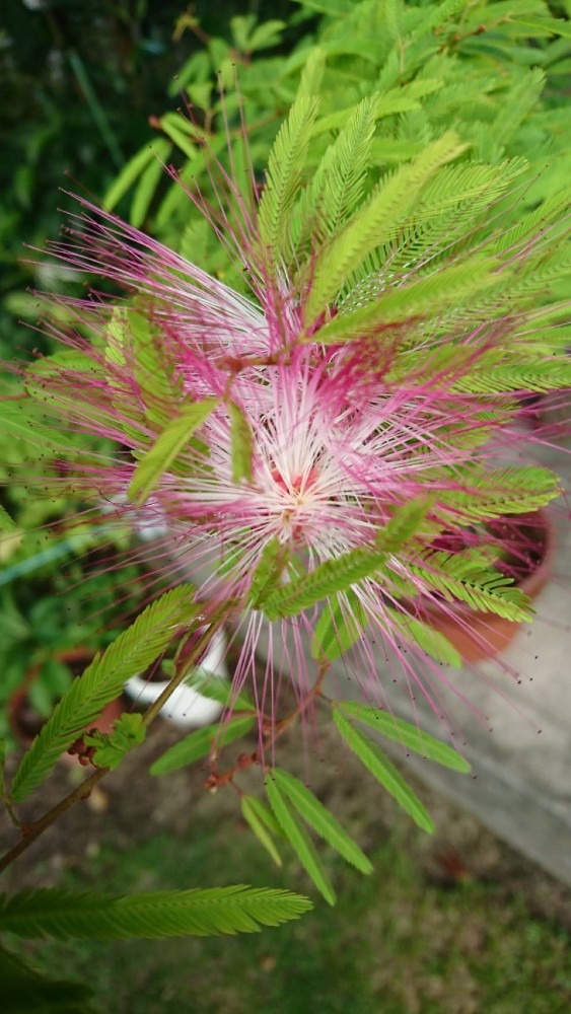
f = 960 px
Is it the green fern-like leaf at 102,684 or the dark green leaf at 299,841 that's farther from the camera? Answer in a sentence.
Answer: Measured from the camera, the farther of the green fern-like leaf at 102,684 and the dark green leaf at 299,841 is the dark green leaf.
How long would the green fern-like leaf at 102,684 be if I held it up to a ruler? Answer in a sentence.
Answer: The estimate for the length of the green fern-like leaf at 102,684 is 4.0 centimetres.
